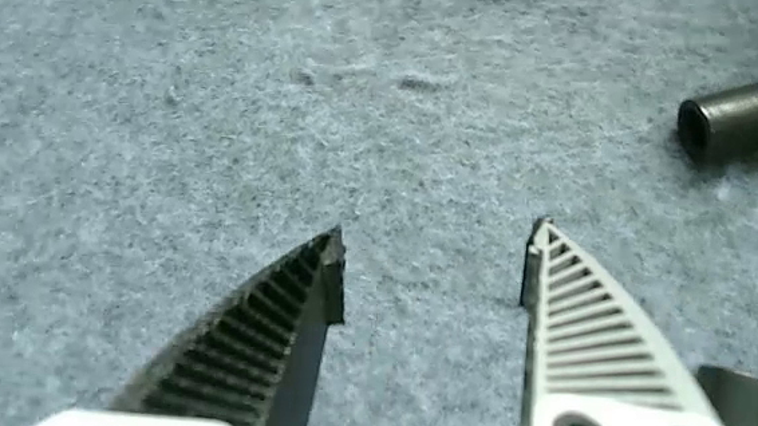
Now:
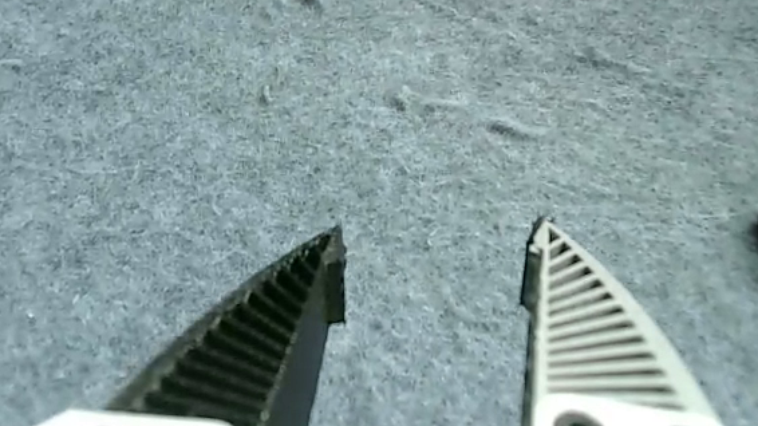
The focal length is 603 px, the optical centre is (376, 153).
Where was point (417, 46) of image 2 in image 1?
[315, 16]
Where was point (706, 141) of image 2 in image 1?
[615, 55]
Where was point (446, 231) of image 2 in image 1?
[372, 197]
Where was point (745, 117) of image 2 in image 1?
[650, 23]
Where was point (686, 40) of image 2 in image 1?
out of view
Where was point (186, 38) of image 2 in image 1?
[83, 53]
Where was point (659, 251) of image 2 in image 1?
[585, 176]
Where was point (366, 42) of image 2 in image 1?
[264, 22]
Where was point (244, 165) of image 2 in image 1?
[162, 170]
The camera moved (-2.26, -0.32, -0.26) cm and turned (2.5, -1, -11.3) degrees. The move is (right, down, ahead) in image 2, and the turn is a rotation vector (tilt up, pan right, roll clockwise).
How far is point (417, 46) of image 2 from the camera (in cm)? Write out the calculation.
Match in image 1: (315, 16)
Lens distortion: small
With the camera's turn undone = (315, 16) rotated by (-2.5, 1, 11.3) degrees = (351, 35)
Shift in x = 351 − 417 = -66 px
Pixels from centre = 351 − 376 = -25 px
Depth = (focal length × move right − pixels from centre × move ahead) ÷ shift = (603 × (-2.26) − (-25) × (-0.26)) ÷ (-66) = (-1362.78 − 6.5) ÷ (-66) = -1369.28 ÷ (-66) = 20.7 cm
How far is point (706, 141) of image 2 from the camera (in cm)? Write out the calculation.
Match in image 1: (615, 55)
Lens distortion: small
With the camera's turn undone = (615, 55) rotated by (-2.5, 1, 11.3) degrees = (638, 131)
Shift in x = 638 − 706 = -68 px
Pixels from centre = 638 − 376 = 262 px
Depth = (focal length × move right − pixels from centre × move ahead) ÷ shift = (603 × (-2.26) − 262 × (-0.26)) ÷ (-68) = (-1362.78 − (-68.12)) ÷ (-68) = -1294.66 ÷ (-68) = 19.0 cm
